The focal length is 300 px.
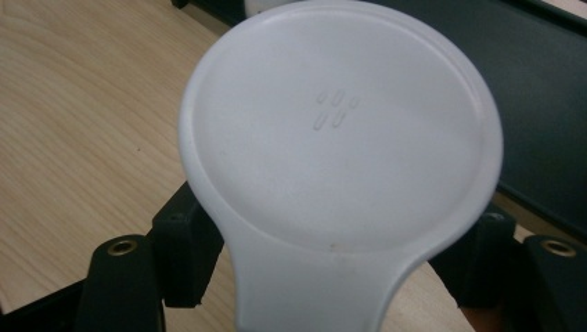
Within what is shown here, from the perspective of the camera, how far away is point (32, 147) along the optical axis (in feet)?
0.677

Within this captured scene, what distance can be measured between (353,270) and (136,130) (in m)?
0.204

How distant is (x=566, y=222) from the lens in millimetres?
181

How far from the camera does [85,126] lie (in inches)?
8.44

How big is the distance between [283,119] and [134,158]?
171mm

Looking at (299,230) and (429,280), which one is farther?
(429,280)

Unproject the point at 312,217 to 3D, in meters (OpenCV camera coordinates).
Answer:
(0.004, 0.011, 0.063)

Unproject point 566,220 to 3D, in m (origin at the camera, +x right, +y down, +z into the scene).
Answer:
(0.166, 0.033, 0.181)

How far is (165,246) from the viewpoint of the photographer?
6.9cm

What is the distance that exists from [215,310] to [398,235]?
0.460ft

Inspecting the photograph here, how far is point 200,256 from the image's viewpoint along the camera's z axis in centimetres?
7.4

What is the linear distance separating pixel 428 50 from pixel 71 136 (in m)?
0.234

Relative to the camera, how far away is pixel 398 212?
0.064 meters

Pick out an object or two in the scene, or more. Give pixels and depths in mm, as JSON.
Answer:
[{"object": "round lid", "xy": [339, 139], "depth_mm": 69}]

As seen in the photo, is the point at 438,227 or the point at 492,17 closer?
the point at 438,227

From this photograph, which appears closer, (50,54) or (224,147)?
(224,147)

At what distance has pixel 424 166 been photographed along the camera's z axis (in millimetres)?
67

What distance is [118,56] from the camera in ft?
0.798
